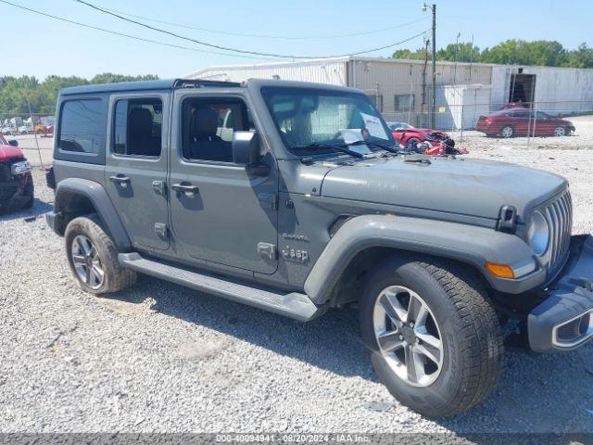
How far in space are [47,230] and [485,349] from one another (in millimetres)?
7641

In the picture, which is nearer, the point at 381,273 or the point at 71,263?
the point at 381,273

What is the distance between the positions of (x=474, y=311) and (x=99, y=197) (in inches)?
139

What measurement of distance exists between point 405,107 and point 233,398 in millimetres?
32425

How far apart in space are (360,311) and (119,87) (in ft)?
10.0

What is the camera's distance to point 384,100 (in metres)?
32.0

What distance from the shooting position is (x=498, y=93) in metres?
38.1

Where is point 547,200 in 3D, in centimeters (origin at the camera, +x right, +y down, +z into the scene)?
(152, -13, 303)

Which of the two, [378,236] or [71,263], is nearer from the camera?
[378,236]

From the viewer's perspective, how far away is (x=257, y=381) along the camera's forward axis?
11.5 feet

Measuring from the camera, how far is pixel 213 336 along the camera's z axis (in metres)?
4.20

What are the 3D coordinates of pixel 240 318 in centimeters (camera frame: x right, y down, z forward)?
(-50, 86, 450)

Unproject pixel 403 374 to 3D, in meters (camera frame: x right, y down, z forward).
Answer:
(0.67, 0.95, 3.14)

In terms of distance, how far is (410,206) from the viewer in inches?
117

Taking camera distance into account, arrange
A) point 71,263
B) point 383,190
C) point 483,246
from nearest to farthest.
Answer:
point 483,246 < point 383,190 < point 71,263

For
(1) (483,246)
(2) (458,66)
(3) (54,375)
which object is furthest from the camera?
(2) (458,66)

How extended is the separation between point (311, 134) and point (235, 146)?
73cm

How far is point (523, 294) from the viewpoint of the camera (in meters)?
2.99

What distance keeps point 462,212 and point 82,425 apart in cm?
260

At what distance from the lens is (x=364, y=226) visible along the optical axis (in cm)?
302

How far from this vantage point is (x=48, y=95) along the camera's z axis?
72812 mm

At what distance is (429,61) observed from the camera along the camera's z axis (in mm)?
35094

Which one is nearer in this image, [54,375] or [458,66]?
[54,375]
